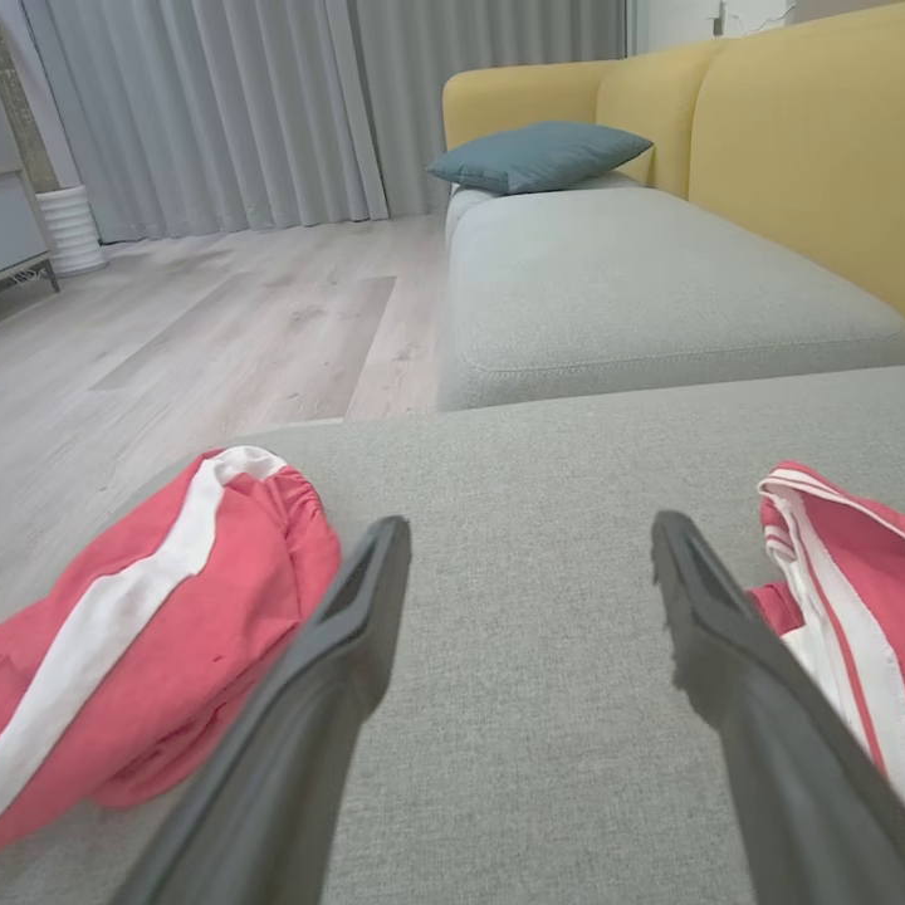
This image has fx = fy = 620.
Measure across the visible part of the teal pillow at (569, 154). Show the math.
Real size ≈ 64.4 cm
Edges: (428, 168), (651, 146)
Size in pixels = √((651 - 428)² + (168 - 146)²) = 224 px
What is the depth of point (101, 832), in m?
0.221
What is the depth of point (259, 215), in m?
3.456
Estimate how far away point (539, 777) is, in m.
0.226
